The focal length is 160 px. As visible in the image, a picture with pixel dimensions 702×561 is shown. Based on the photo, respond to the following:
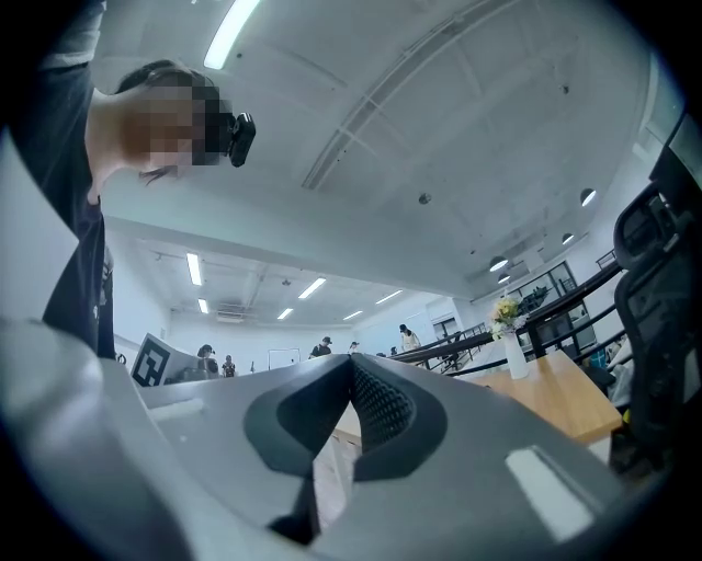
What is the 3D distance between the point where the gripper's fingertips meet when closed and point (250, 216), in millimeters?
2001

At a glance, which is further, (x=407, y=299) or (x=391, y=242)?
(x=407, y=299)

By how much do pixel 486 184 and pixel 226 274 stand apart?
658.9 centimetres

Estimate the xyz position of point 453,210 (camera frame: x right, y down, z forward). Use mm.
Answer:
(2322, -1436, 3280)

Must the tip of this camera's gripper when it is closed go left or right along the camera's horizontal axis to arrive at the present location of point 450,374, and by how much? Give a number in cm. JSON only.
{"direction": "right", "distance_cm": 81.4}

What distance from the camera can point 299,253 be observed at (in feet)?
5.934

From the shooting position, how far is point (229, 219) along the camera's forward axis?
1449 mm

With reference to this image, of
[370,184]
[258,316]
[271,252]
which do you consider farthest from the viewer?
[258,316]

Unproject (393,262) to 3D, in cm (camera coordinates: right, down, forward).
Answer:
(75.7, -21.1, 292.6)

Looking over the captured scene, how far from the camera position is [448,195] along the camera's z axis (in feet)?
9.594

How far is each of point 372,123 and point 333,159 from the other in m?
0.735

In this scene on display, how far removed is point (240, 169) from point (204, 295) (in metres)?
4.694

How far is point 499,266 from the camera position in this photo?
3.355 meters

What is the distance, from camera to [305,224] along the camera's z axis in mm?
2061

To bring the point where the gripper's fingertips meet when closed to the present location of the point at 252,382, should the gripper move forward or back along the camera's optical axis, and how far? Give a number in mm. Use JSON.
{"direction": "back", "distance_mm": 47}

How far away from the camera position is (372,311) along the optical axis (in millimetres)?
6407

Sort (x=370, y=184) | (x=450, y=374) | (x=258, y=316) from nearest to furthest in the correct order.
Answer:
(x=450, y=374), (x=370, y=184), (x=258, y=316)

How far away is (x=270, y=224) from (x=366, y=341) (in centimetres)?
544.4

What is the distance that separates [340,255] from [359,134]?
172.6cm

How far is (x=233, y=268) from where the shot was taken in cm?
370.2

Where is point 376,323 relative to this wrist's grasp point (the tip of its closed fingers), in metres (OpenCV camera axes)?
(0.995, 1.872, 6.097)

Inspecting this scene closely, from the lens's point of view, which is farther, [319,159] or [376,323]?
[376,323]

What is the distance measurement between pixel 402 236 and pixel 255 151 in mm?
3135

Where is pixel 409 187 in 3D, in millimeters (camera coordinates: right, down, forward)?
(1079, -1594, 2766)

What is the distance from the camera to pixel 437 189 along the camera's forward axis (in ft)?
9.159

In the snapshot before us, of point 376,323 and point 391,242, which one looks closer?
point 391,242

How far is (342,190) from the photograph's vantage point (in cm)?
264.8
